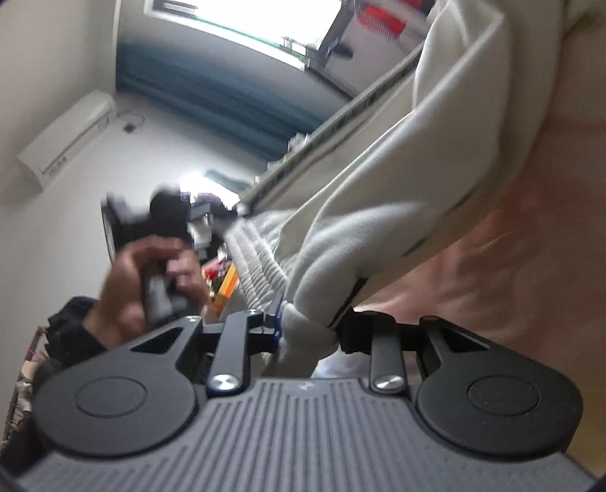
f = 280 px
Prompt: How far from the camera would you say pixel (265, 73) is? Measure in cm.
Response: around 165.3 cm

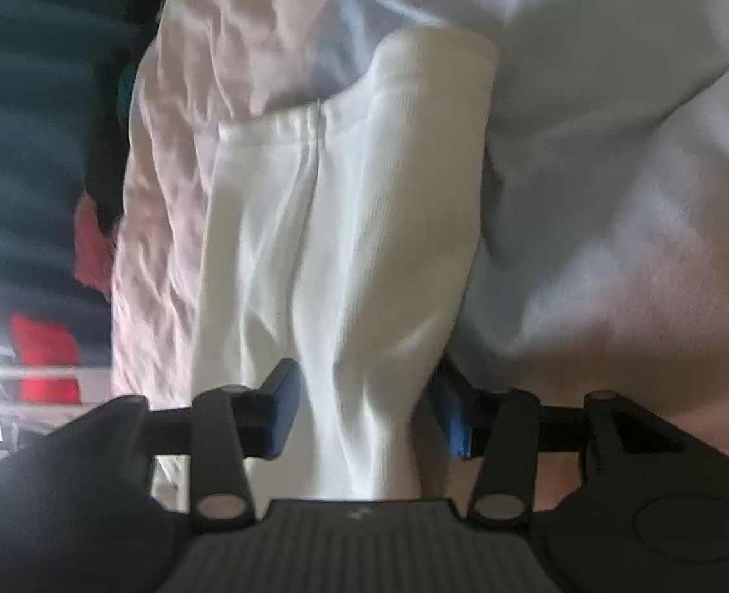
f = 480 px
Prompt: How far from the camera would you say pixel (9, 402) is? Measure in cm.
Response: around 89.5 cm

